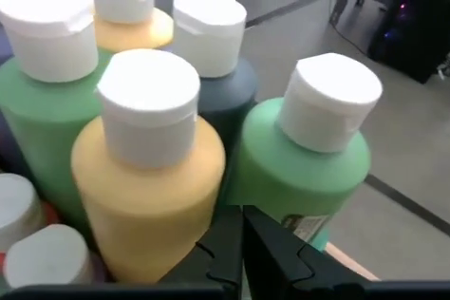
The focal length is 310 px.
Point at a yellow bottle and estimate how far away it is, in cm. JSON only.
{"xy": [149, 151], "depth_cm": 7.9}
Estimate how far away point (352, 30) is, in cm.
248.8
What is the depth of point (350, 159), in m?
0.107
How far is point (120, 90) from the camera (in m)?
0.071
